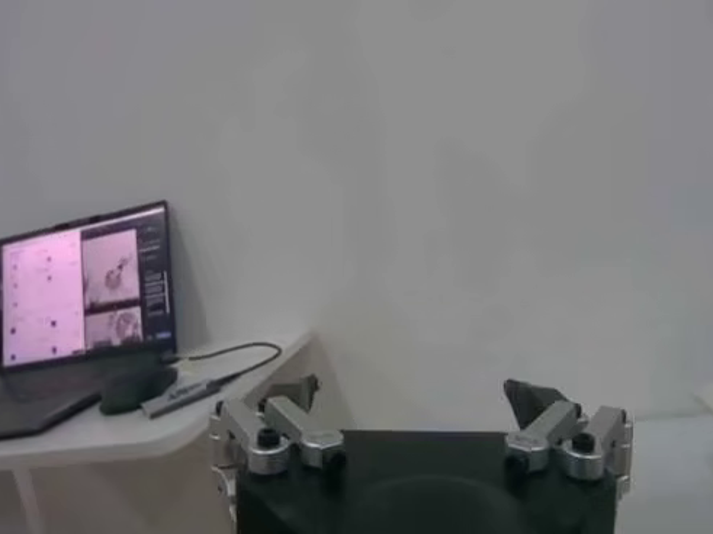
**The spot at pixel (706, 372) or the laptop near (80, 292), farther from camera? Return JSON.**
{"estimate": "laptop near (80, 292)"}

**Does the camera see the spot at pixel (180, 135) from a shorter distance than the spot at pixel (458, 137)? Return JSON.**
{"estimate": false}

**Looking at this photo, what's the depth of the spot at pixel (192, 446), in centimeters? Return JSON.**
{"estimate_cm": 88.2}

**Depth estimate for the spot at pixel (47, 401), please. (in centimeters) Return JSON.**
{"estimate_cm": 64.1}

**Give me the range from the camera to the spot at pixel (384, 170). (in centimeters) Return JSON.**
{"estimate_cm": 75.1}

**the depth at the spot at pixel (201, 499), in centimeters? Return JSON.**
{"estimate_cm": 88.5}

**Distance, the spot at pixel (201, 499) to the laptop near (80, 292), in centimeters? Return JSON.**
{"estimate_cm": 43.5}

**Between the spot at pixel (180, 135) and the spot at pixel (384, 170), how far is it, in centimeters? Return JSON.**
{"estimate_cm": 38.0}

